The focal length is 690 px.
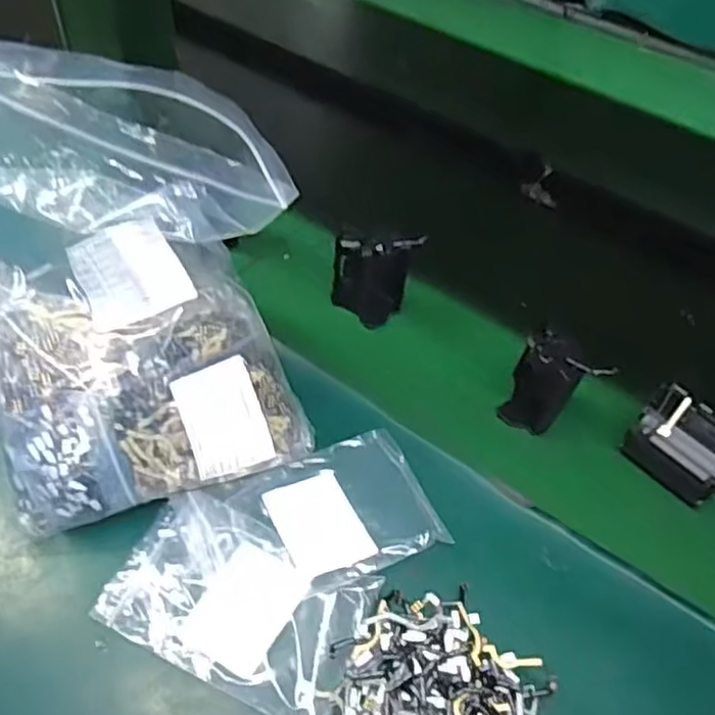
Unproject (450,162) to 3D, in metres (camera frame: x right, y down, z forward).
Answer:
(0.099, -0.205, 0.786)

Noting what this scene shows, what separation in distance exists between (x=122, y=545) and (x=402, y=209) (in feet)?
1.757

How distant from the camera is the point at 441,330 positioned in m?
0.551

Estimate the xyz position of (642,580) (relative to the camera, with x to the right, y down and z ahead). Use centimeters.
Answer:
(17.2, 13.6, 41.4)

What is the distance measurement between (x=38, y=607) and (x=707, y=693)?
383mm

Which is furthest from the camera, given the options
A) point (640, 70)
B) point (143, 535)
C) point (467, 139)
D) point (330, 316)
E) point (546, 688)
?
point (640, 70)

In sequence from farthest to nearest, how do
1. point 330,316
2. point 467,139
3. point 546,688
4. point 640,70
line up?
point 640,70
point 467,139
point 330,316
point 546,688

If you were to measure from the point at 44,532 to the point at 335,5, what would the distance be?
848 mm

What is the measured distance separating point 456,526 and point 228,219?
0.230 meters

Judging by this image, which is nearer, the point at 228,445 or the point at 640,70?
the point at 228,445

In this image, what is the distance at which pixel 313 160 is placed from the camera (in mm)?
812

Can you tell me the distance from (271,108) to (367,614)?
58.4 cm

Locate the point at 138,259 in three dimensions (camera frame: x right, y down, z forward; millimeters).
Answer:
(-120, -51, 384)

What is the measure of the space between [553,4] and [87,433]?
81.2 centimetres

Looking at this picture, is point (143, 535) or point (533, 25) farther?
point (533, 25)

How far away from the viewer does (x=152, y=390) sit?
0.389 metres

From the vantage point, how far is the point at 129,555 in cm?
40.3

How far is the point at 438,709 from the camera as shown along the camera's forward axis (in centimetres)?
34.2

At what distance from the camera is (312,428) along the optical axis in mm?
470

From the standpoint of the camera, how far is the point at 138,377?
0.385 m

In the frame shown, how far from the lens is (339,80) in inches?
30.57

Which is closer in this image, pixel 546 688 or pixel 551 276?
pixel 546 688

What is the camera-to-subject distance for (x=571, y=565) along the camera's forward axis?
0.417 metres
